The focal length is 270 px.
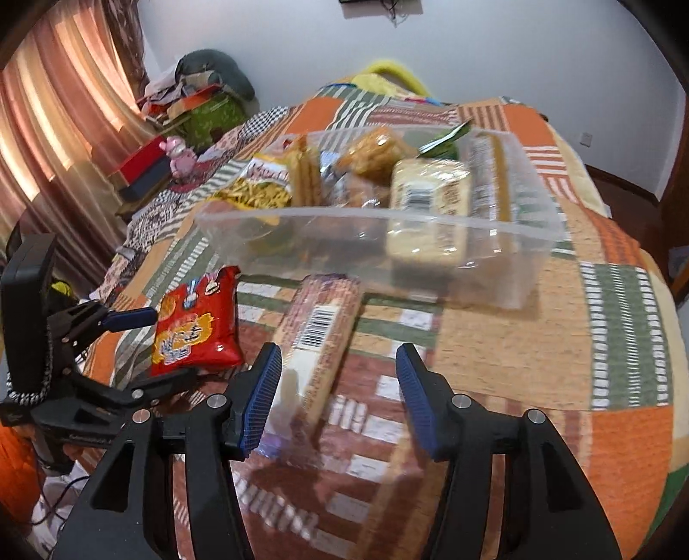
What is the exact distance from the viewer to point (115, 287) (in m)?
0.630

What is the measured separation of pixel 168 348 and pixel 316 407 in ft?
0.427

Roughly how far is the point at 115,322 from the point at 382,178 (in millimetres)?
261

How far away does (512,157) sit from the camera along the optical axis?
0.158 metres

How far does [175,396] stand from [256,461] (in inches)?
3.43

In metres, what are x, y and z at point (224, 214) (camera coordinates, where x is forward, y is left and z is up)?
(0.176, 0.081, 0.052)

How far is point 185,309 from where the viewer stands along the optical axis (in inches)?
7.69

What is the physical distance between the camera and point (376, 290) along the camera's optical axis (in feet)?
0.617

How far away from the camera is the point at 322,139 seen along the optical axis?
0.255 meters

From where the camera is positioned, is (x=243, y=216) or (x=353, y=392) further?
(x=243, y=216)

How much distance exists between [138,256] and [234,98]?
131.2cm

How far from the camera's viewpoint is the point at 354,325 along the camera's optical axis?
0.561 feet

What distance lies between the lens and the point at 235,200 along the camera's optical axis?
193mm

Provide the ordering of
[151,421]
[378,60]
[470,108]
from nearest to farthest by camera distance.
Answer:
1. [151,421]
2. [470,108]
3. [378,60]

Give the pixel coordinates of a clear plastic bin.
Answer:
(431, 254)

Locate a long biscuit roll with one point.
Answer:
(319, 340)

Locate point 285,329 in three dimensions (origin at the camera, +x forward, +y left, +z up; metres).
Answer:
(0.153, 0.030, -0.026)

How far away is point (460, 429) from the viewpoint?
6.4 cm

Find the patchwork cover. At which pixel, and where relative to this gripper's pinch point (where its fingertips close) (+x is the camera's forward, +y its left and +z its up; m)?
(560,328), offset (0.002, -0.151, 0.008)

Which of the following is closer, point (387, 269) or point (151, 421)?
point (151, 421)

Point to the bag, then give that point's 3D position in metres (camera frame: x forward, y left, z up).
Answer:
(198, 328), at (0.177, 0.102, -0.031)
